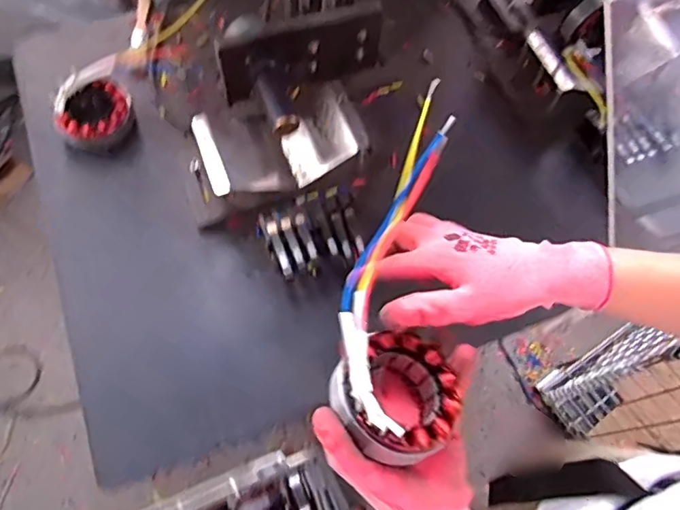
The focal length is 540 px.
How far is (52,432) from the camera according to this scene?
129.0 cm

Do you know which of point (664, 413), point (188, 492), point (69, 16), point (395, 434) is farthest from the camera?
point (69, 16)

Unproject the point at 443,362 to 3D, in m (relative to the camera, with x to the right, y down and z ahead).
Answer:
(0.074, 0.078, 0.389)

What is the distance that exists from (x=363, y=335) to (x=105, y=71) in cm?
50.7

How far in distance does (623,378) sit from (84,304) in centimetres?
85.9

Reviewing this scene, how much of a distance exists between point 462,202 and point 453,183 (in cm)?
2.7

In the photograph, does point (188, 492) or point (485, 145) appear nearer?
point (188, 492)

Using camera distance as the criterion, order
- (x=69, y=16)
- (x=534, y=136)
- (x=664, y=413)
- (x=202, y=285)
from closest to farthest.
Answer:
(x=202, y=285) → (x=534, y=136) → (x=664, y=413) → (x=69, y=16)

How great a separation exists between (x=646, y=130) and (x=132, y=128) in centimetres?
63.2

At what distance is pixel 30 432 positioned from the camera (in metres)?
1.272

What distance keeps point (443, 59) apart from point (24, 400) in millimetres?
1223

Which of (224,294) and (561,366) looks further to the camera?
(561,366)

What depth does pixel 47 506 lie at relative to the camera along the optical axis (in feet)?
3.951

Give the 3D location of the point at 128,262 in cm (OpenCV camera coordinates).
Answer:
(-24.6, 0.9, 62.8)

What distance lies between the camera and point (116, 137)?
650 millimetres

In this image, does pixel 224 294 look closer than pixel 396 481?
No

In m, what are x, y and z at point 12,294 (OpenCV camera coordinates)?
(-0.872, 0.106, 1.442)

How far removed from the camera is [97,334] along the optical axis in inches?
23.25

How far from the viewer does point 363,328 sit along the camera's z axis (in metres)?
0.367

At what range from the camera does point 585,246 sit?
0.378 m

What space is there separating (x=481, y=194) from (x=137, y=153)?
0.434m

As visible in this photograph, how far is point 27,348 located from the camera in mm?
1385

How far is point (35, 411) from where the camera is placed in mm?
1297
